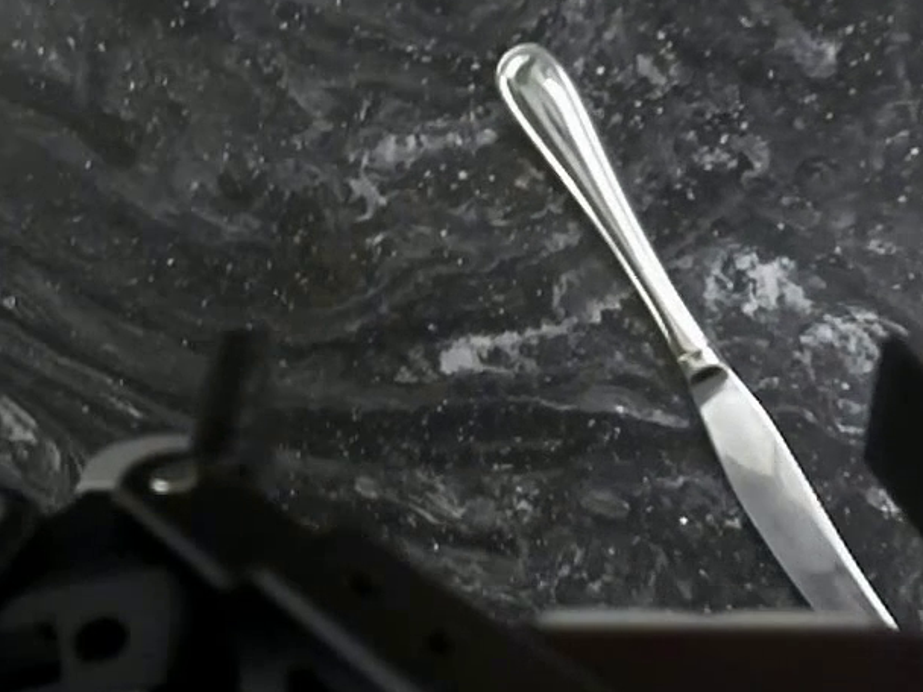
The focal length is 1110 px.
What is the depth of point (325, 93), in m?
0.361
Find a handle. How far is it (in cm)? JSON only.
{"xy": [533, 81], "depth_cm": 33.7}
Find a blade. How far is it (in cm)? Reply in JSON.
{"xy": [756, 457], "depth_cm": 33.9}
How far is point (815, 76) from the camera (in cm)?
31.8
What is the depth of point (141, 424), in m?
0.408
